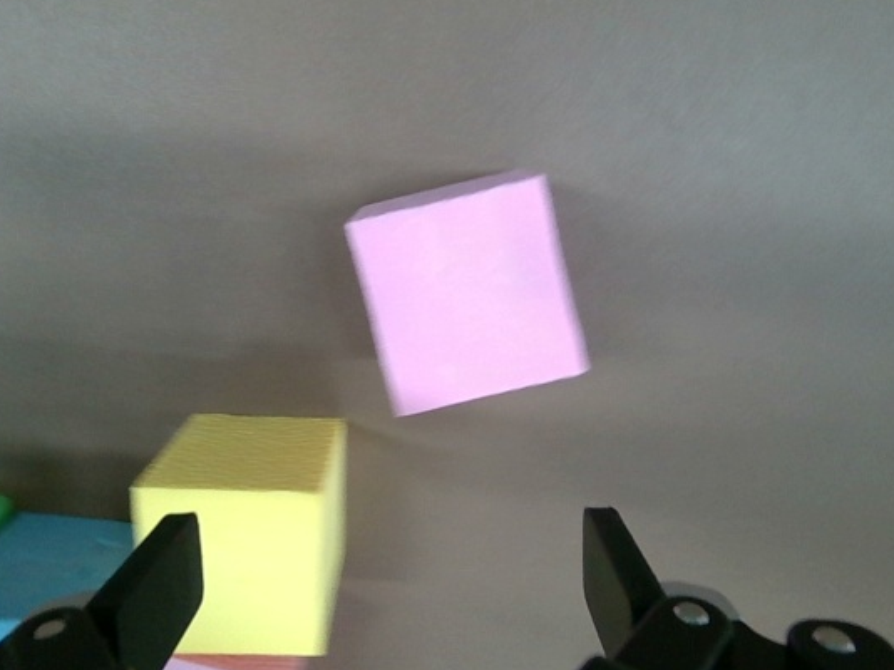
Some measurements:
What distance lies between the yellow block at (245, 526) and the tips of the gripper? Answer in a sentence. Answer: The separation between the fingertips and the yellow block at (245, 526) measures 0.066 metres.
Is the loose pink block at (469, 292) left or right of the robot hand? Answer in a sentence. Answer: Measured against the claw, the loose pink block at (469, 292) lies right.
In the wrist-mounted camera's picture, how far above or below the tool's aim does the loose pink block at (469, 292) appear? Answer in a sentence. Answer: The TCP, moving up or down in the tool frame to center on the loose pink block at (469, 292), needs to go 0.053 metres up.
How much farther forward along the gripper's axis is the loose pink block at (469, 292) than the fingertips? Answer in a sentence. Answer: The remaining forward travel before the fingers are even with the loose pink block at (469, 292) is 0.040 metres.
